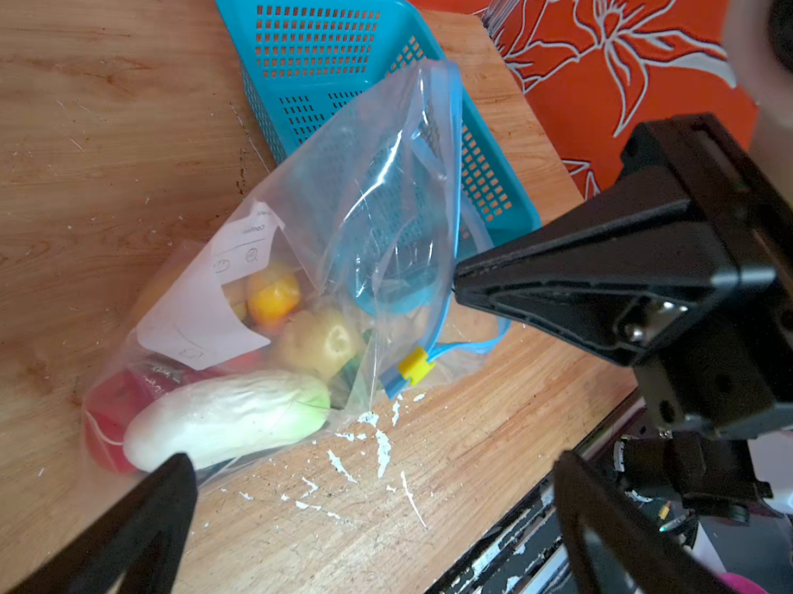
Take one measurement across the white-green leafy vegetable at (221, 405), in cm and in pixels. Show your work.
Real size ~ 4.7 cm
Edges: (214, 378), (235, 456)
Size in the image = sqrt((235 - 214)**2 + (456 - 378)**2) = 81 px
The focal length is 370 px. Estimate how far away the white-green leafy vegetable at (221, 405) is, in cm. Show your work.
Distance = focal length * real size / size in the image = 370 * 4.7 / 81 = 21.5 cm
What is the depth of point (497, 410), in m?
0.429
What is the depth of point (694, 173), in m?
0.125
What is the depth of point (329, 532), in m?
0.315
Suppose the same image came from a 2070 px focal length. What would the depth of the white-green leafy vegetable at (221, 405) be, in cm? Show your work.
Distance = focal length * real size / size in the image = 2070 * 4.7 / 81 = 120.1 cm
